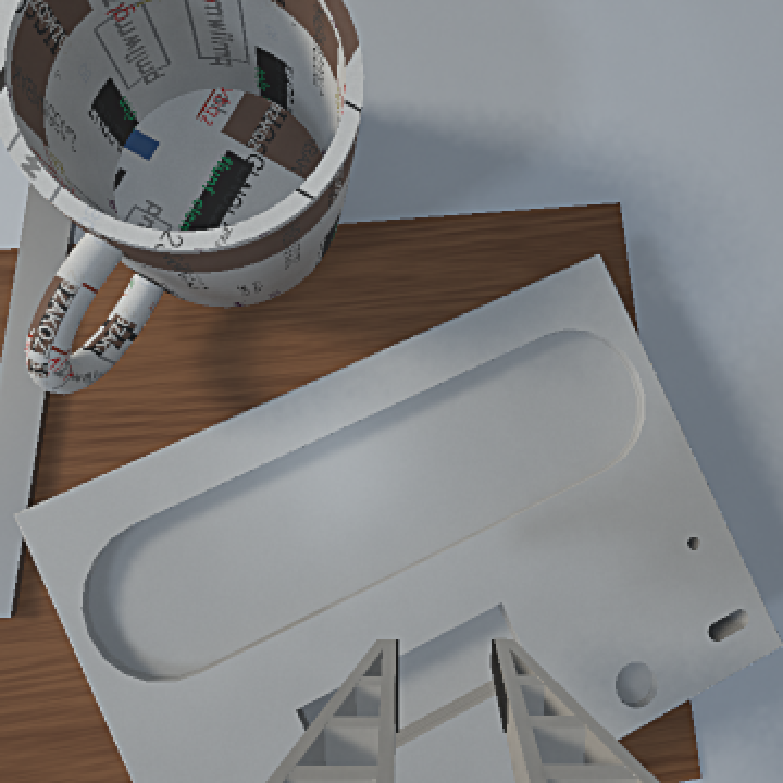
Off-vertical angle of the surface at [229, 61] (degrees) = 3 deg
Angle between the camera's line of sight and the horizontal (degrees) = 82 deg
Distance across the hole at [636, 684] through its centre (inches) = 0.5 inches
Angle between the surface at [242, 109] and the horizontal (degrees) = 0 deg
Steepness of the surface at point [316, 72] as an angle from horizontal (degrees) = 88 deg
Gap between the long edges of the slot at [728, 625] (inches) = 0.2 inches
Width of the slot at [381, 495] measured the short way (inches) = 1.9 inches
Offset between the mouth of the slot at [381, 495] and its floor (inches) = 0.2 inches
